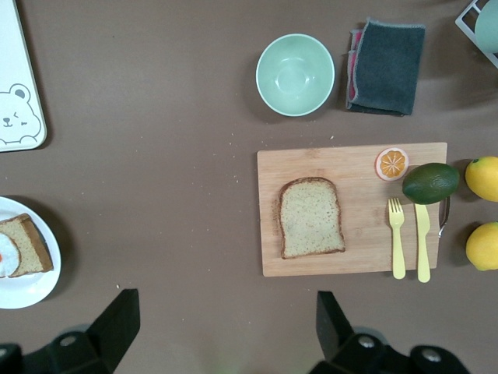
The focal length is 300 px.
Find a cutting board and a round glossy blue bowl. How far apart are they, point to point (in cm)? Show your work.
Cutting board: at (363, 194), depth ≈ 53.8 cm
Round glossy blue bowl: at (294, 70), depth ≈ 49.3 cm
Offset across the image ≈ 24.2 cm
Depth offset = 53.8 - 49.3 = 4.5 cm
Total distance = √(offset across the image² + depth offset²) = √(24.2² + 4.5²) = 24.6 cm
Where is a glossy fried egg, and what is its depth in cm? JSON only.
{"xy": [9, 252], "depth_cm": 54.5}
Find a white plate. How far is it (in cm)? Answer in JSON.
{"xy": [23, 291], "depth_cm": 58.8}
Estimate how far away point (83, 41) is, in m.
0.505
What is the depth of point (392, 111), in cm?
51.2
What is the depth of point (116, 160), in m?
0.546
